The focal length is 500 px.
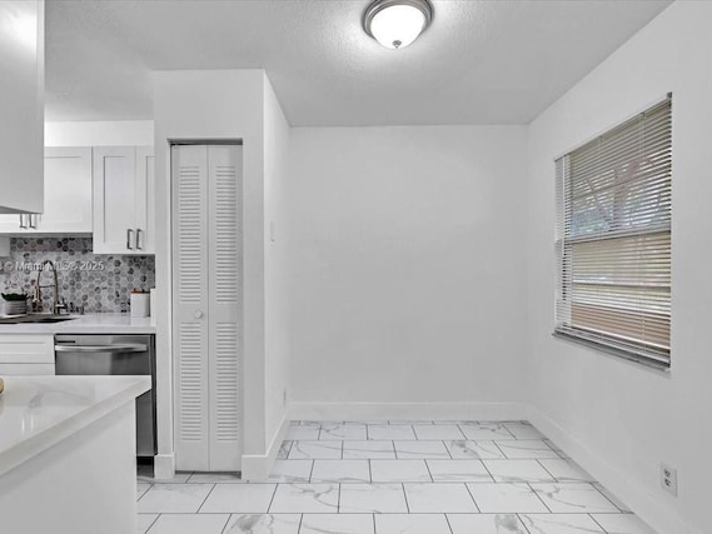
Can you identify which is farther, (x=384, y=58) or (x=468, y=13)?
(x=384, y=58)

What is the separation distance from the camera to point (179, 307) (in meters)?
3.02

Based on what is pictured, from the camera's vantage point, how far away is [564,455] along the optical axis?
3335mm

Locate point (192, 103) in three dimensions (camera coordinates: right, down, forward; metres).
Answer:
(-0.97, -0.97, 2.97)

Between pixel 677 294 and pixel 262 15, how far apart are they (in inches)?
89.2

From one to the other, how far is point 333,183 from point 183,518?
2674 mm

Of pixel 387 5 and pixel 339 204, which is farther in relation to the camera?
pixel 339 204

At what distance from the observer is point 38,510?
3.69 feet

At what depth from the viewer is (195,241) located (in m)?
3.01

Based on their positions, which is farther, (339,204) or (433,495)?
(339,204)

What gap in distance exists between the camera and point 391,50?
273 cm

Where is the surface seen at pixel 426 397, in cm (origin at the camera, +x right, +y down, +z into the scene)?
(58, 107, 418)

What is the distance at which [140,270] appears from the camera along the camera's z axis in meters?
3.97

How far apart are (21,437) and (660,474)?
2.57 meters

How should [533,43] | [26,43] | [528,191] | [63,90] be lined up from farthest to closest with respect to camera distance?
[528,191]
[63,90]
[533,43]
[26,43]

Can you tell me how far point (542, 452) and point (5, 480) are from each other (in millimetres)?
3208

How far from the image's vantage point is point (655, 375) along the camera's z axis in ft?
7.91

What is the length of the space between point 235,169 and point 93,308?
1.89 metres

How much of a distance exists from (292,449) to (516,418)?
1.87 meters

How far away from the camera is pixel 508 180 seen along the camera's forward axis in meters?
4.19

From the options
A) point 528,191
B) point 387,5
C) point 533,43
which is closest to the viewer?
point 387,5

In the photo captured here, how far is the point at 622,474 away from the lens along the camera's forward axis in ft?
8.78

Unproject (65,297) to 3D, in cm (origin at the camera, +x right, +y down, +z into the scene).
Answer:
(-229, 24, 393)
